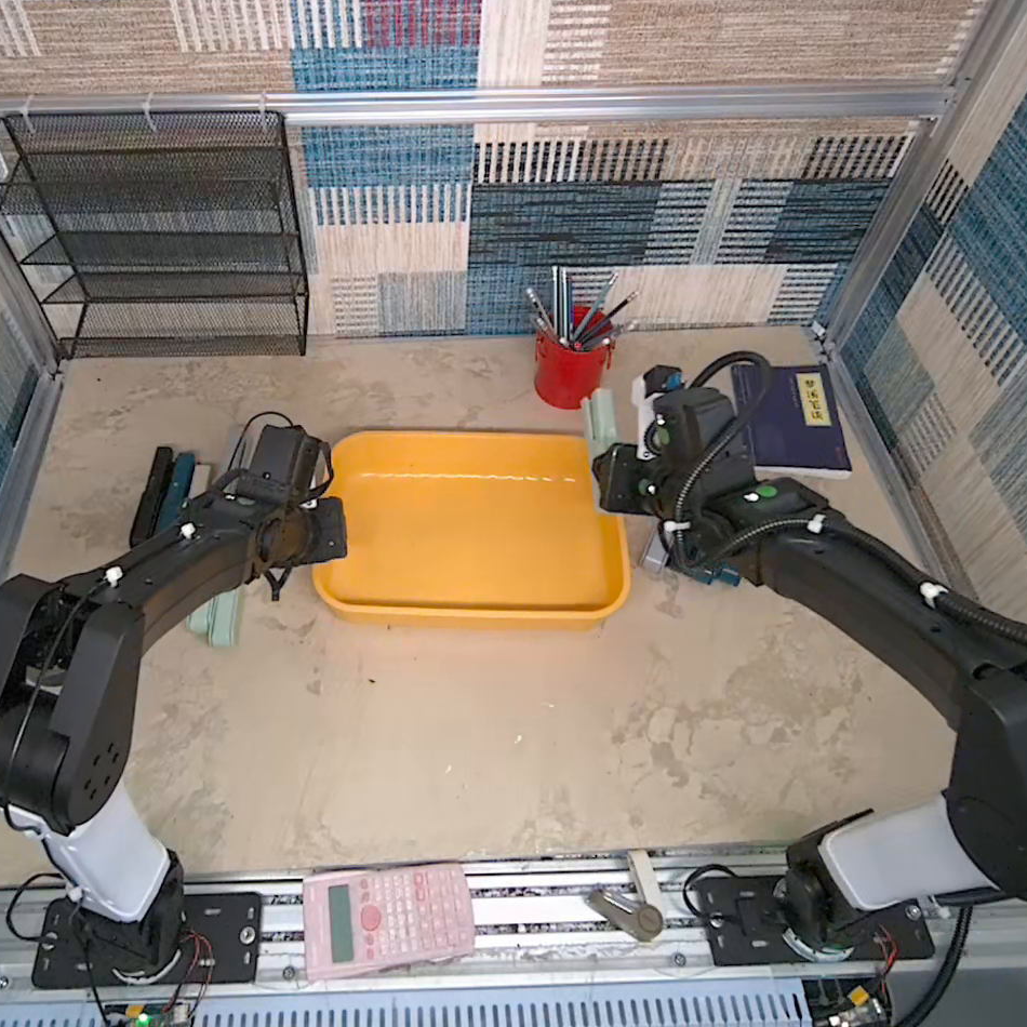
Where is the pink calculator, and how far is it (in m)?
(371, 915), 0.751 m
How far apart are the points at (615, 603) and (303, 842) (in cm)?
40.1
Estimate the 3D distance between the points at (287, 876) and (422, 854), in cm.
13.6
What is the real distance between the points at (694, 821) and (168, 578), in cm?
59.0
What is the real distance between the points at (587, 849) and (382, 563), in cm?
37.0
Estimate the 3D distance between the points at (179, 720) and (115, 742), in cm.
41.7
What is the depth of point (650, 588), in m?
0.98
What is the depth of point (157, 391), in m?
1.18
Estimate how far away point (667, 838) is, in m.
0.81
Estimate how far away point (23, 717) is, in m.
0.48
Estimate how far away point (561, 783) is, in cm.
83.8
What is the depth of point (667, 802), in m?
0.83
